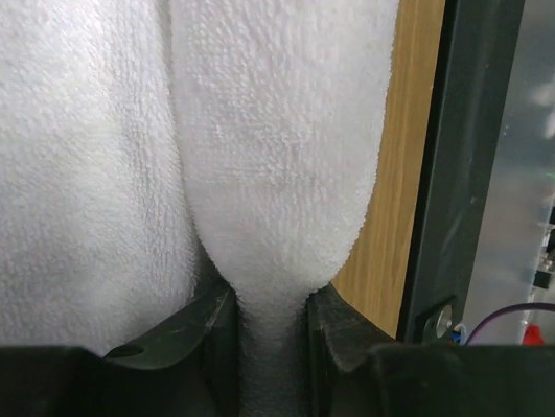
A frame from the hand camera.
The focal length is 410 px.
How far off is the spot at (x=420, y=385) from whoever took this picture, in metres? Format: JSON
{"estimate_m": 0.031}
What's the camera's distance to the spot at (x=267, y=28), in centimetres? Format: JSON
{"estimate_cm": 9.8}
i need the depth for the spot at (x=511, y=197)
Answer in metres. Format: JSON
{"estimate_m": 0.454}
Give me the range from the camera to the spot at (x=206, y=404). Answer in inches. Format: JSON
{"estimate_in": 3.0}
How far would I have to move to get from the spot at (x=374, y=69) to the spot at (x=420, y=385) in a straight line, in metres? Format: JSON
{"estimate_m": 0.097}
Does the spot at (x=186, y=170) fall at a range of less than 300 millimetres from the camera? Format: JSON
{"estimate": true}
